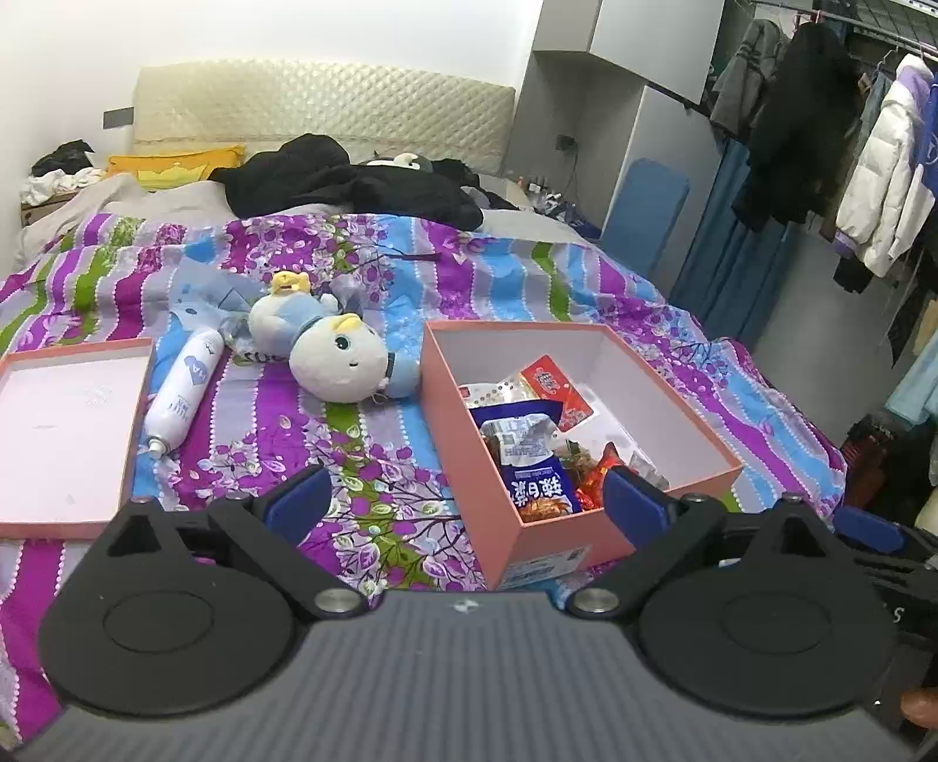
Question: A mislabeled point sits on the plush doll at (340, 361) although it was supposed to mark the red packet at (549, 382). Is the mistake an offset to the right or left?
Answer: left

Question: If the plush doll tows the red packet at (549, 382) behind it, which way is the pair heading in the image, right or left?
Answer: left

